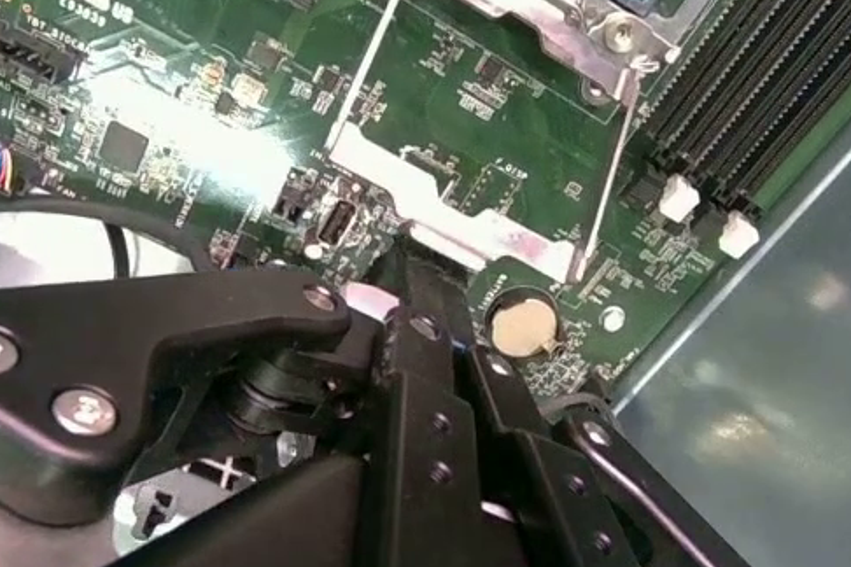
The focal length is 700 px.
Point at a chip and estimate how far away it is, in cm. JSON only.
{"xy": [121, 147], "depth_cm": 18.3}
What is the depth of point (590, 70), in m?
0.169
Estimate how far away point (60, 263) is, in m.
0.215
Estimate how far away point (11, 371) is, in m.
0.068
